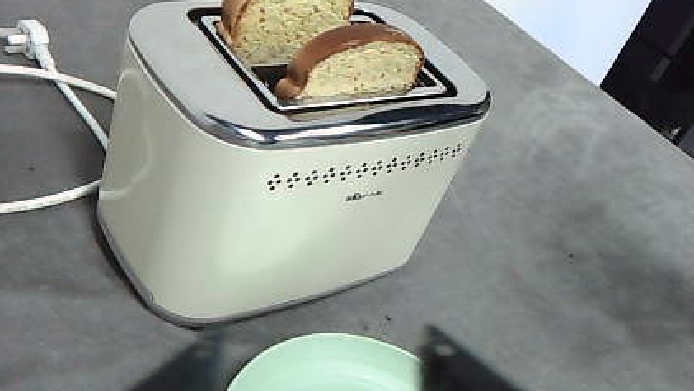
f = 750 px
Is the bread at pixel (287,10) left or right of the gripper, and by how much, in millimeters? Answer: Left 24 mm.
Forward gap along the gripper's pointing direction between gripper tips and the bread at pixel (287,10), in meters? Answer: Roughly 0.39 m.
